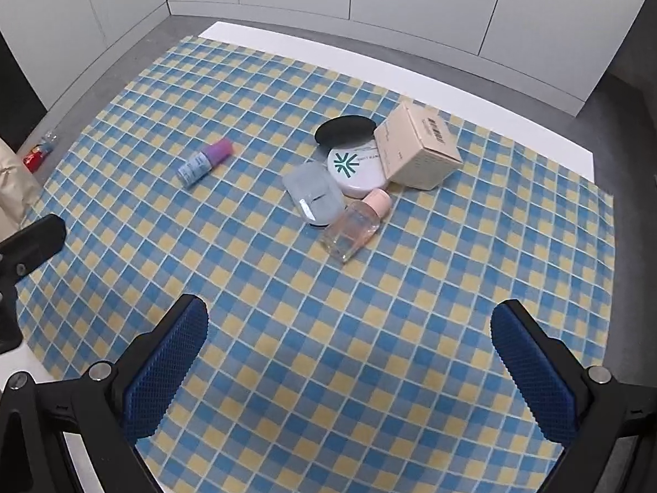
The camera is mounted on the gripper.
will need to grip the small pink-tipped bottle seen at (355, 226), how wide is it
Measured across, the small pink-tipped bottle seen at (355, 226) comes to 1.1 in.
Roughly how long would you say the small pink-tipped bottle seen at (355, 226) is?
The estimated length of the small pink-tipped bottle seen at (355, 226) is 2.5 in.
how far away is the small pink-tipped bottle seen at (355, 226) from the camera in this shot
Relative to the camera, the small pink-tipped bottle seen at (355, 226) sits at a depth of 10.0 in.
